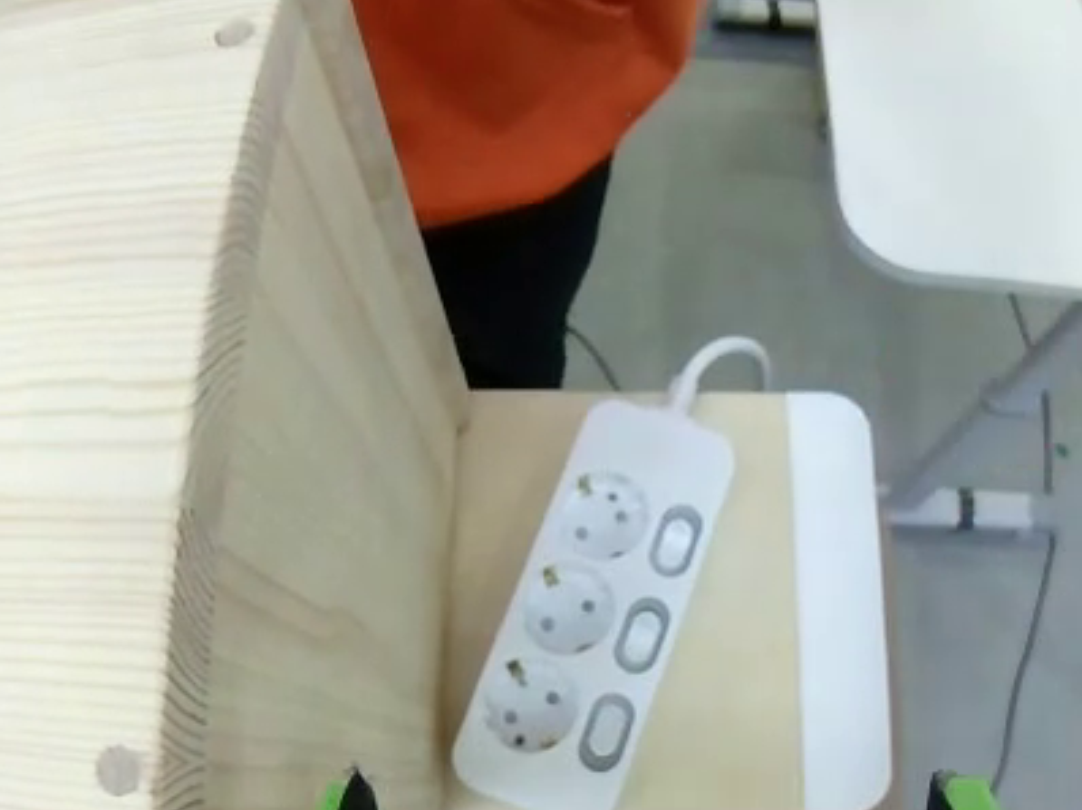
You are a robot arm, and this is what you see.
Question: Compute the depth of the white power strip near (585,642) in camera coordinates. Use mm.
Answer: 394 millimetres

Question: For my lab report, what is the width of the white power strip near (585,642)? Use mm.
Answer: 70 millimetres

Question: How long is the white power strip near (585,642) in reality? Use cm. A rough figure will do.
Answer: 18 centimetres

